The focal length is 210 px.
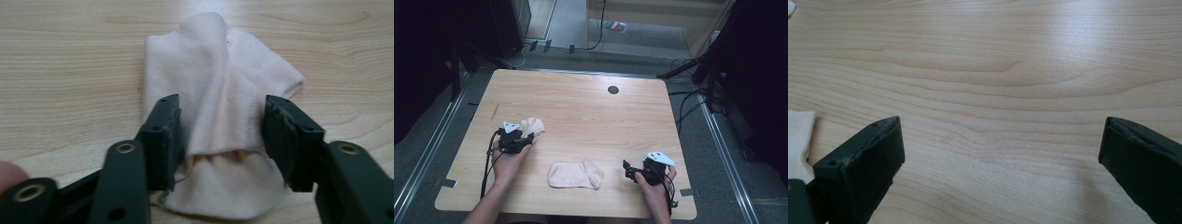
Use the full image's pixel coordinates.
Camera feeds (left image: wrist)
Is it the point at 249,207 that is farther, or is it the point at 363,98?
the point at 363,98

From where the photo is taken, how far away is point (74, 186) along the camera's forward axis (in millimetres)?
65

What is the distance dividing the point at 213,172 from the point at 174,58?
66mm

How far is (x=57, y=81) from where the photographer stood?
122mm

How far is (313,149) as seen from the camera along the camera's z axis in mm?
69

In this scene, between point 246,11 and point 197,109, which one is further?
point 246,11

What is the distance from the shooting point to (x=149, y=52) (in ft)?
0.394

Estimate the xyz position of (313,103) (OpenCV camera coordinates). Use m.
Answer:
(0.071, -0.005, 0.128)

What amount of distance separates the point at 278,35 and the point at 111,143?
13.5cm

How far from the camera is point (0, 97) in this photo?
0.375ft

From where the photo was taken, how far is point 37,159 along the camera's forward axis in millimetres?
100

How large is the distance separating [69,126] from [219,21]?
0.097 m

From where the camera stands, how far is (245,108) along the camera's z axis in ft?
0.302

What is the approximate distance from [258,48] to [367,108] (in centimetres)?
7.7

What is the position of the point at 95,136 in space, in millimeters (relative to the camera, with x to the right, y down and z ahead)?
(-50, 12, 108)

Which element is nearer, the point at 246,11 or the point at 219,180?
the point at 219,180

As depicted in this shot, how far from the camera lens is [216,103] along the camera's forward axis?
0.095 m

